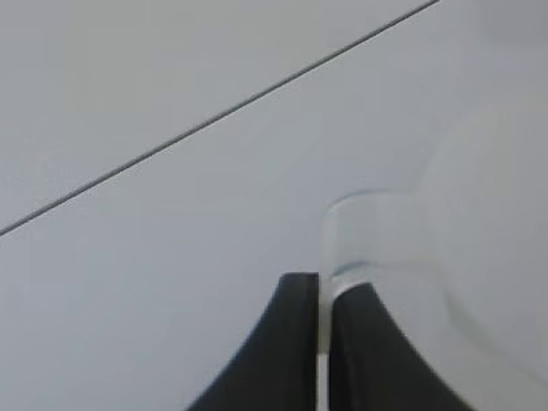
**Question:** Camera-to-pixel <76, 52> range?
**Answer:** 0.436 metres

**Question:** Which one is deeper in the image, pixel <539, 251> or pixel <7, 94>?
**Answer:** pixel <7, 94>

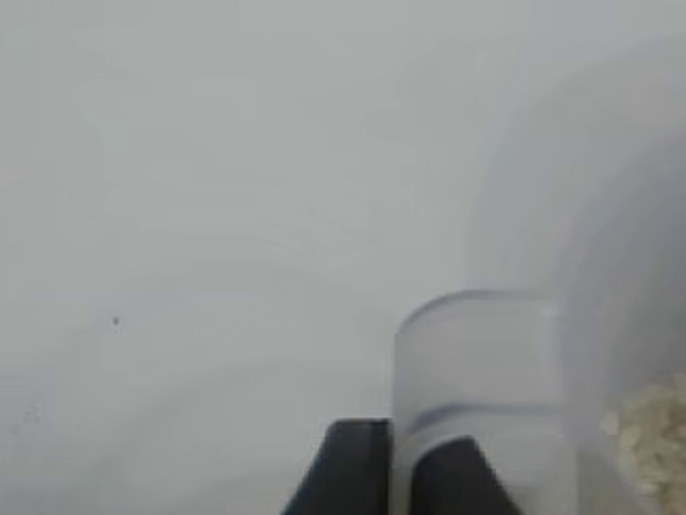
**Question:** Camera-to-pixel <486, 91> range?
**Answer:** 0.280 metres

**Question:** Which one is deeper in the image, pixel <267, 79> or pixel <383, 459>?
**Answer:** pixel <267, 79>

